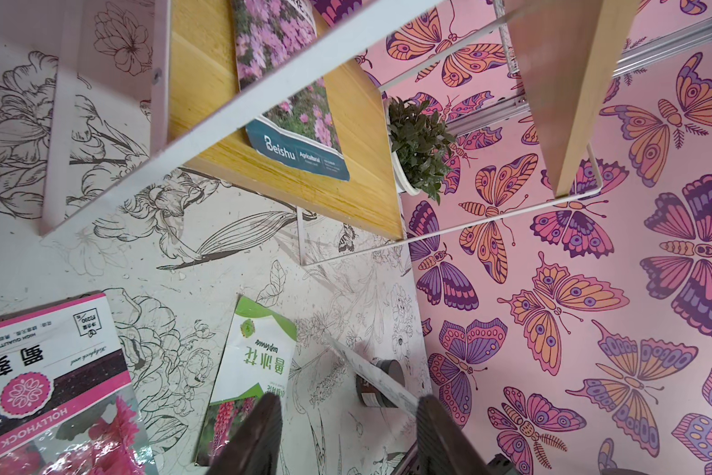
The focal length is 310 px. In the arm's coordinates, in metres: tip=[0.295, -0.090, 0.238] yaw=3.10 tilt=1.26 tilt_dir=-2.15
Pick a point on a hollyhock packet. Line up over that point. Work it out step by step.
Hollyhock packet: pixel (41, 441)
Spot straight below the gripper: (60, 412)
Offset right in the image ≈ -0.003 m
Offset up in the image ≈ -0.015 m
Image right, in the arm's axes = (cos(yaw), sin(yaw)) = (cos(3.10), sin(3.10)) = (-0.999, 0.042)
Image up, in the arm's axes = (-sin(yaw), cos(yaw)) = (-0.042, -0.999)
Move = offset right × image right + offset up × image up = -0.003 × (-0.999, 0.042) + (-0.015) × (-0.042, -0.999) = (0.004, 0.015) m
Target = tip + move = (0.295, -0.090) + (0.004, 0.015) = (0.299, -0.075) m
Distance to move = √(0.004² + 0.015²) = 0.016 m
Lined up already (within 0.02 m)? 0.016 < 0.02, so yes
